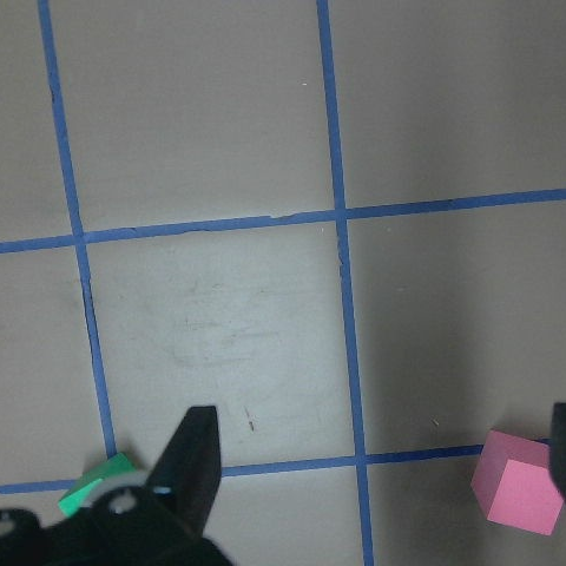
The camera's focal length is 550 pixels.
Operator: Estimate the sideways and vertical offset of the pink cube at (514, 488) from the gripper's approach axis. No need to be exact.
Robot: In the gripper's frame, pointing the fingers straight at the pink cube at (514, 488) calls for a shift of 5in to the right and 8in down.
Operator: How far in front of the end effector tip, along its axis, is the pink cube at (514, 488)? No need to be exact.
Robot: Looks like 12in.
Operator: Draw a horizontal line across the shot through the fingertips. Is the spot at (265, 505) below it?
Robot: Yes.
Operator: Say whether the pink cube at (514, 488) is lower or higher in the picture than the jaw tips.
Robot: The pink cube at (514, 488) is lower in the picture.
